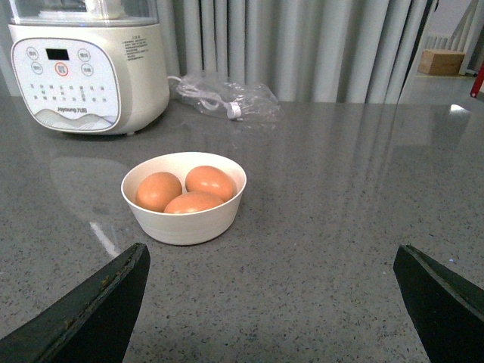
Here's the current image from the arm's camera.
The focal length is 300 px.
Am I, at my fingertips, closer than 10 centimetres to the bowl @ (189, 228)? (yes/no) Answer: no
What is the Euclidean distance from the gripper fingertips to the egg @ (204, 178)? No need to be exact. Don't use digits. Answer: twenty-one centimetres
